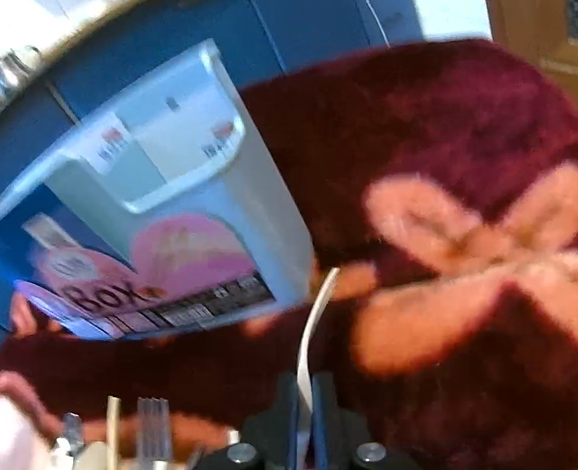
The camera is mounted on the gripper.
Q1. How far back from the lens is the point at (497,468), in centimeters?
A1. 8.7 cm

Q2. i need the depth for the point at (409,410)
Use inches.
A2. 4.6 in

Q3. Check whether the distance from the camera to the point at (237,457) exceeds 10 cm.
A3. no

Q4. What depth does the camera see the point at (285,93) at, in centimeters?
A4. 35.7 cm

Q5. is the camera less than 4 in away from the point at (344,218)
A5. no

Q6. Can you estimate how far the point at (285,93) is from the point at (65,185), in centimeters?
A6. 28.2 cm

